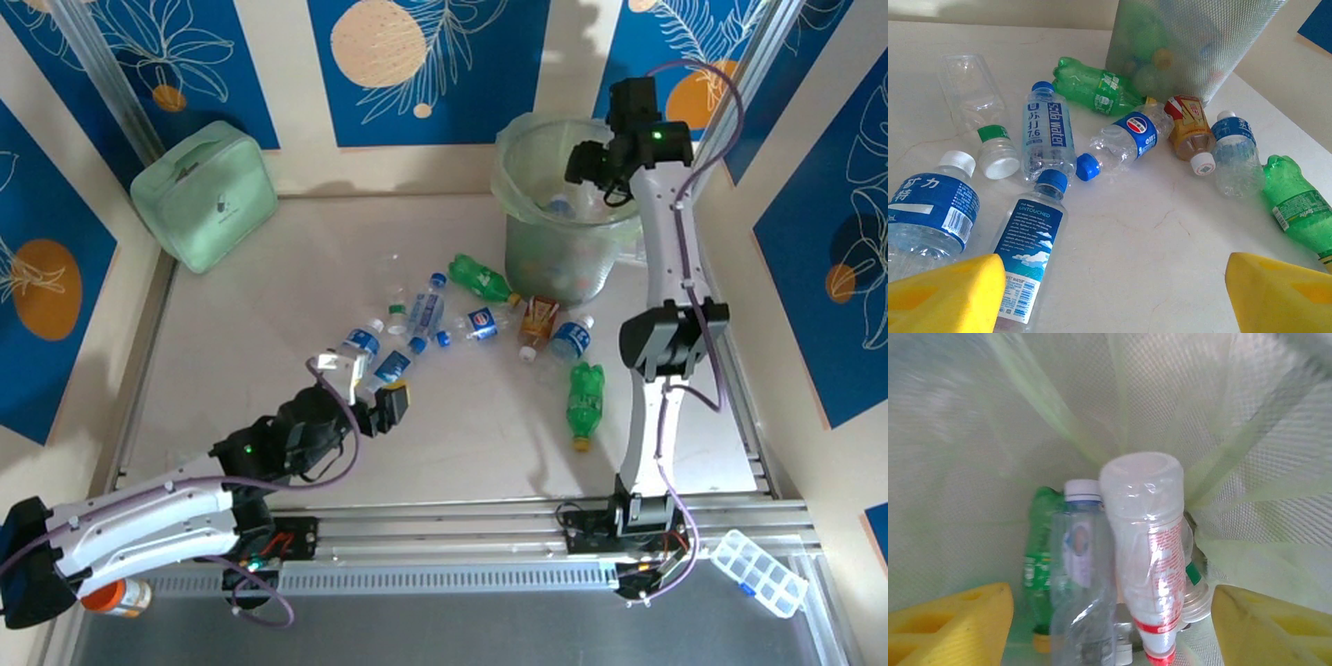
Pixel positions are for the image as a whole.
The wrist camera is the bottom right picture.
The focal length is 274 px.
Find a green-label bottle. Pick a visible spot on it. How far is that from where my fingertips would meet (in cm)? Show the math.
Where the fingertips would meet: pixel (1112, 597), depth ≈ 9.4 cm
Green-label bottle: pixel (1037, 561), depth ≈ 25.3 cm
Forward = object depth − fingertip depth = 25.3 − 9.4 = 15.9 cm
Right of the fingertips ≈ -6.7 cm
Down from the fingertips ≈ 2.4 cm
Total distance = √(forward² + right² + down²) = √(15.9² + (-6.7)² + 2.4²) = 17.4 cm
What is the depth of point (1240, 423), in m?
0.136
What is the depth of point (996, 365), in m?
0.149
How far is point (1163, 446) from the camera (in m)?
0.224
